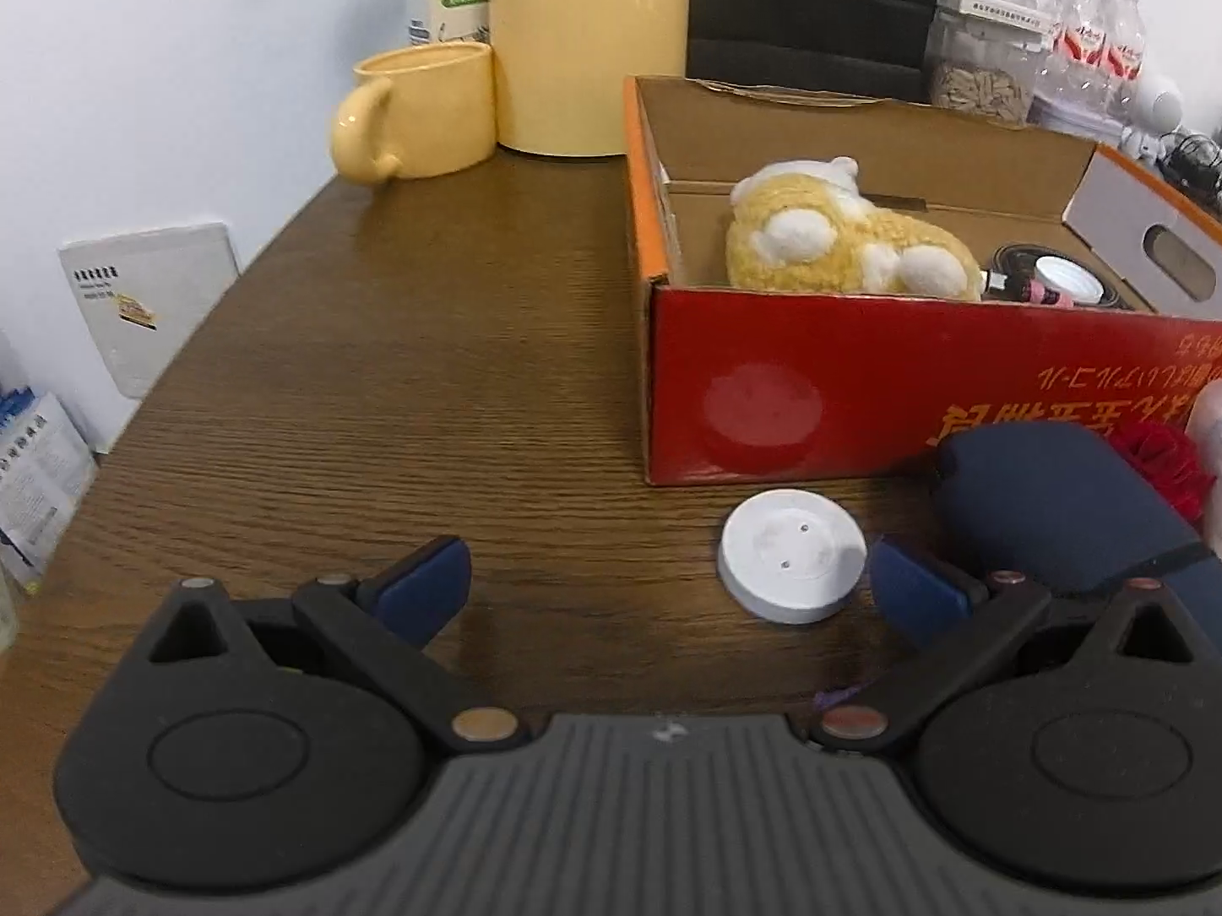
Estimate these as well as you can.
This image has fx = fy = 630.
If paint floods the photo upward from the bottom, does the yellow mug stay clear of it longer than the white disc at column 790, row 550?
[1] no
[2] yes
2
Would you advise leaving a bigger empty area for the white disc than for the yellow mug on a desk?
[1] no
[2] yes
1
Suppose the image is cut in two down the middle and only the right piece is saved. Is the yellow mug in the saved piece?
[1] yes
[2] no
2
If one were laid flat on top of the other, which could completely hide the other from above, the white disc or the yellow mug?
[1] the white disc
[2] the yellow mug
2
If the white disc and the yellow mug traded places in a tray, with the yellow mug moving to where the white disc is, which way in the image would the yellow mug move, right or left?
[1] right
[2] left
1
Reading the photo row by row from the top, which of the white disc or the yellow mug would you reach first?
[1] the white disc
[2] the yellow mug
2
